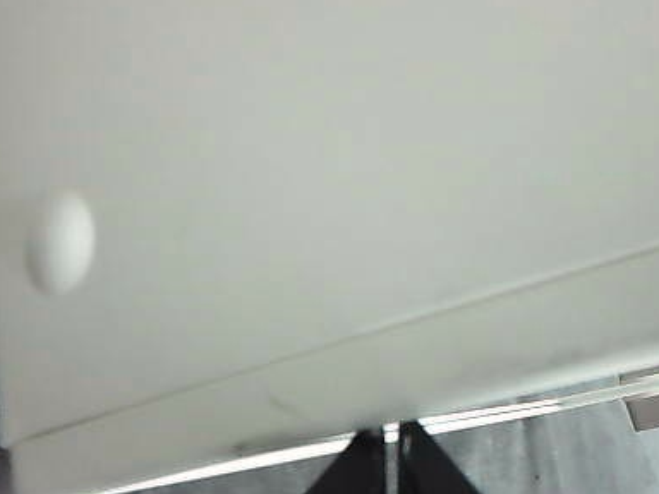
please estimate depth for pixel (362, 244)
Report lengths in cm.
11 centimetres
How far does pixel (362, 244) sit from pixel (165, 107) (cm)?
5 centimetres
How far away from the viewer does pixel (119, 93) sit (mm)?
151 millimetres
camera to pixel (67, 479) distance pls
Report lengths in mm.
148 millimetres
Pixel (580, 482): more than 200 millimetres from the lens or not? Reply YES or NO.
YES
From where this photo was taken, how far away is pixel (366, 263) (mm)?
114 millimetres
